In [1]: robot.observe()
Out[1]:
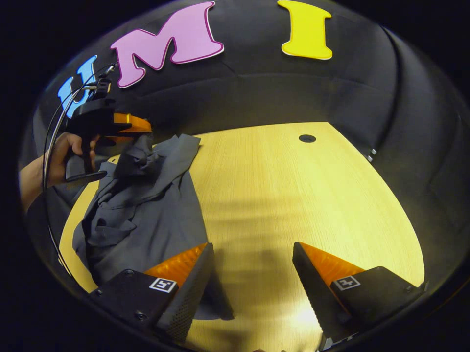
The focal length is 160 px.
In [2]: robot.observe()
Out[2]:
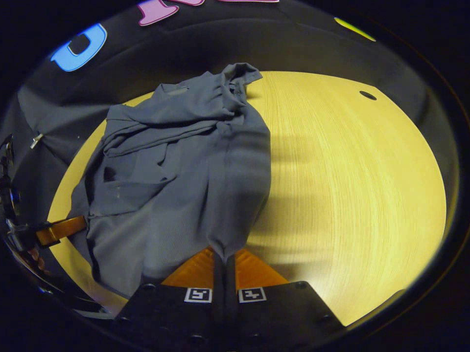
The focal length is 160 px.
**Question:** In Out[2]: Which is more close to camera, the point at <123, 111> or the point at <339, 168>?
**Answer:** point at <339, 168>

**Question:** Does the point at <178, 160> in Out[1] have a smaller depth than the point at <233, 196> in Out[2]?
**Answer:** no

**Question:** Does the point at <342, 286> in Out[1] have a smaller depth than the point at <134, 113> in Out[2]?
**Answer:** yes

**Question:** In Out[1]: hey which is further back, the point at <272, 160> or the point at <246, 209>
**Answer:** point at <272, 160>

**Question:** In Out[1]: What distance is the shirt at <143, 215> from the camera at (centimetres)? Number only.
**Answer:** 30.1

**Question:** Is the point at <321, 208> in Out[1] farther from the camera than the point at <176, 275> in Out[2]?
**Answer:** yes

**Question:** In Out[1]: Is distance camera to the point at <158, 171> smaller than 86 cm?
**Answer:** yes

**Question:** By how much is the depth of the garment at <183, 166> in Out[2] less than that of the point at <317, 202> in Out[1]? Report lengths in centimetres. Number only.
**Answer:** 6.3

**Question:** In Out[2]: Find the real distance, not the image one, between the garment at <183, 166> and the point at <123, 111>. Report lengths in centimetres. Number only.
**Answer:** 29.6

